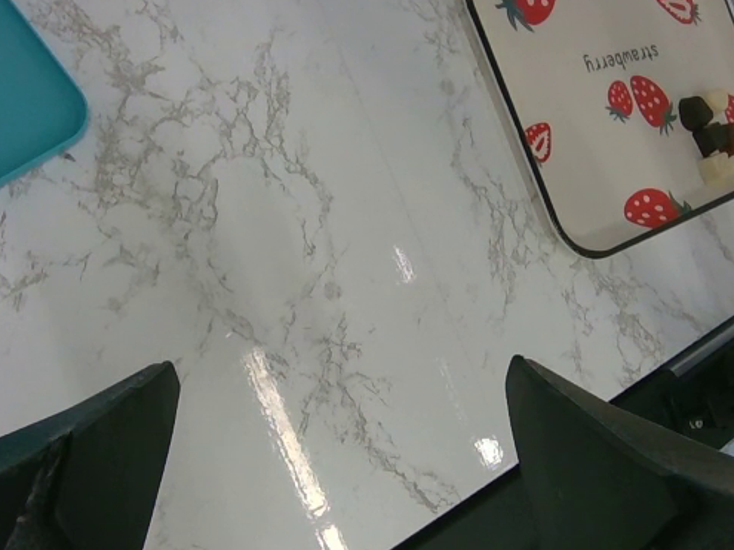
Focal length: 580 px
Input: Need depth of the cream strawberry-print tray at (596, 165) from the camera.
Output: 51.6 cm
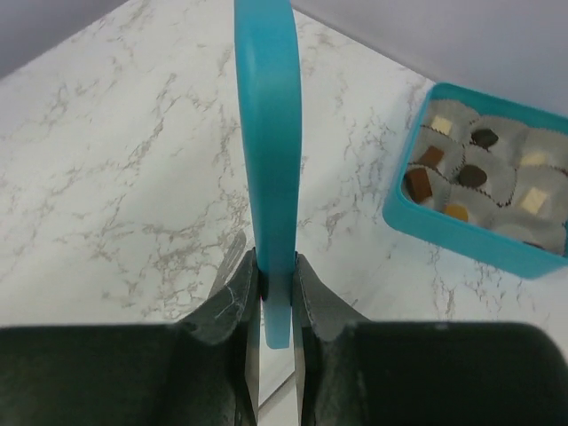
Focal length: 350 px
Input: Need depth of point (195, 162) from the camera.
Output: 43.9 cm
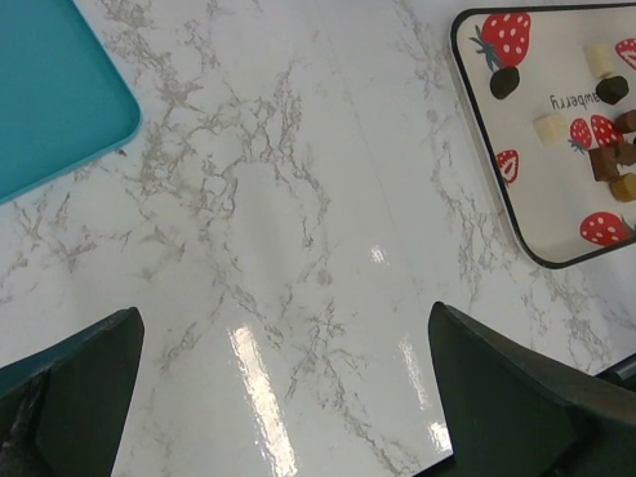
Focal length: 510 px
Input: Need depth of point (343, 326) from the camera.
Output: 39.4 cm
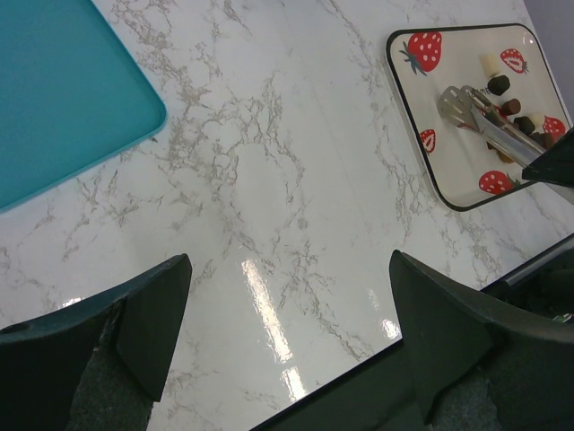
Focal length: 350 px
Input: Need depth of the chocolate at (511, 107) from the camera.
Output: 54.7 cm
